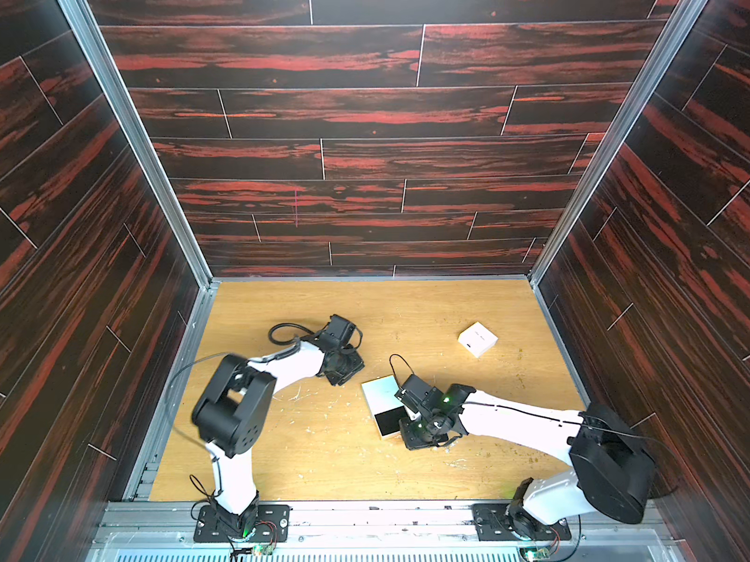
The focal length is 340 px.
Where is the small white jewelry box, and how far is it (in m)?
(477, 340), 1.030 m
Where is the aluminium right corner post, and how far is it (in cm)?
(591, 178), 93.1 cm
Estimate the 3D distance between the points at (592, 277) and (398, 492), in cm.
77.8
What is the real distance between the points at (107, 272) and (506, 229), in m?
1.10
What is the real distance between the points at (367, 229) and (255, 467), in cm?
74.2
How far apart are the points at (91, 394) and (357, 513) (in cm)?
63.5
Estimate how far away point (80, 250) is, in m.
0.70
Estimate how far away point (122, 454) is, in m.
0.83
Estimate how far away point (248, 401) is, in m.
0.50
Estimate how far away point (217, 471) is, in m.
0.57
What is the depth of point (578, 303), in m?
1.02
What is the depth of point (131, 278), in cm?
86.1
